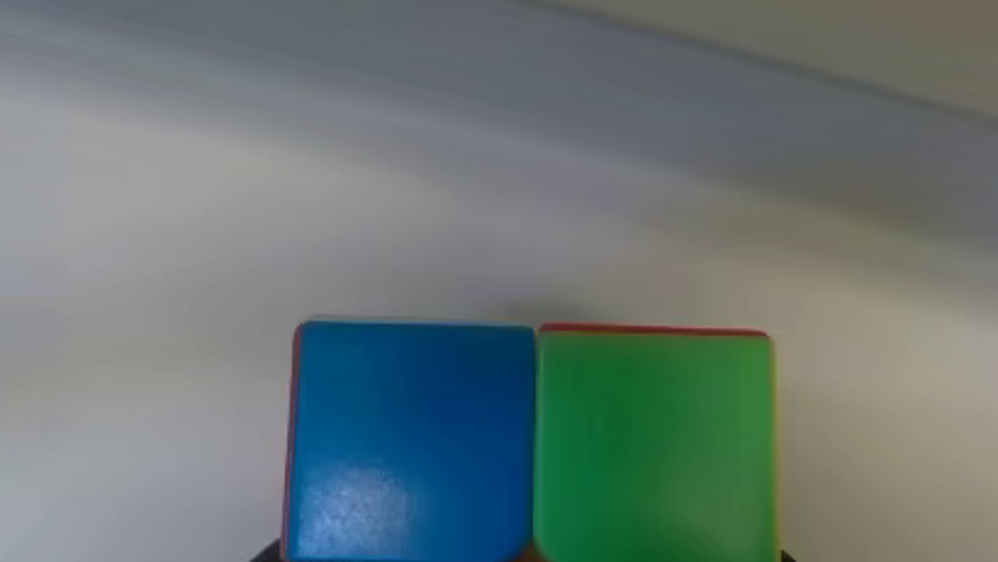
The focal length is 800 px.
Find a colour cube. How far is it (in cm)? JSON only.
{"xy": [502, 444], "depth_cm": 7.7}
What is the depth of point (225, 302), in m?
0.15
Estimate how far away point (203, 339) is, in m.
0.15
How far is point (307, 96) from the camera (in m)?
0.18
